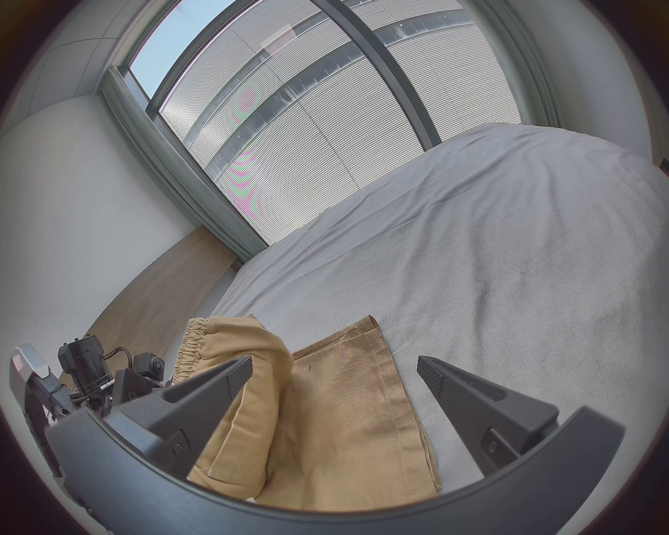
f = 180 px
Question: what is distance of the spot at <402, 241> to the camera
(in cm)
Answer: 37.9

Question: Compute the norm of the vector from the spot at <405, 265> to the spot at <205, 226>. (in cm)
Answer: 145.9

Question: What's the length of the vector from the spot at <254, 185> to the spot at <323, 274>? (in cm)
Answer: 105.8

Question: Camera-wise, the spot at <254, 185> or the spot at <196, 309>, which is closer?
Answer: spot at <196, 309>

Question: If I'm looking through this camera, how far away is the spot at <205, 226>? (in cm)
Answer: 120.2

Question: Between the spot at <285, 260> and the spot at <196, 309>, how far is it? (in cm)
Answer: 72.3

